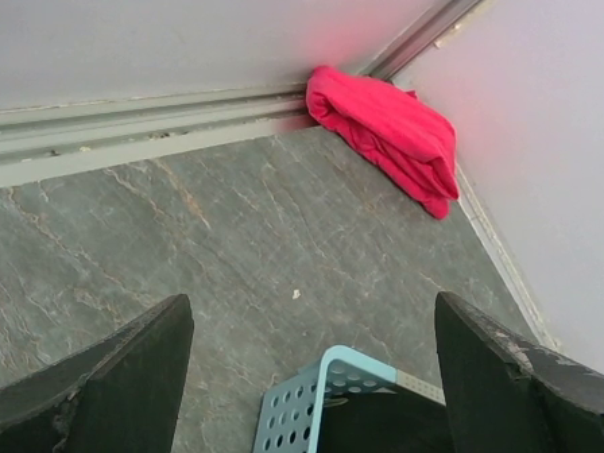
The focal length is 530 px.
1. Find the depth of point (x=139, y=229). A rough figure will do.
It's about 15 inches away.
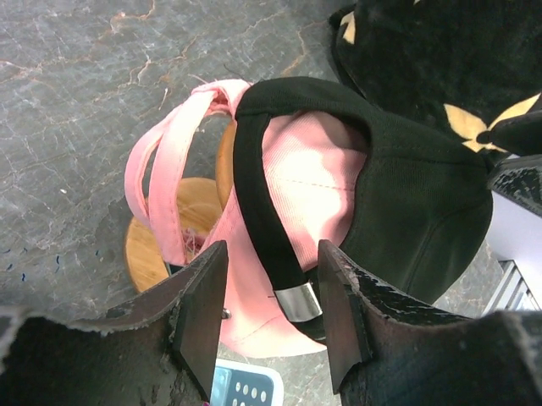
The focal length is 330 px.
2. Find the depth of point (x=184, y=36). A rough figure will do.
It's about 17 inches away.
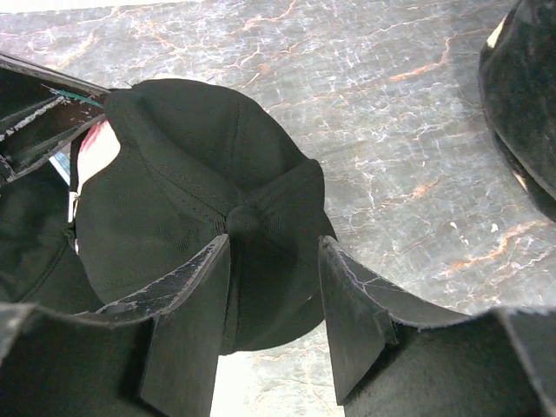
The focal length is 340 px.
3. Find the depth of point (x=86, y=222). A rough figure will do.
It's about 8 inches away.
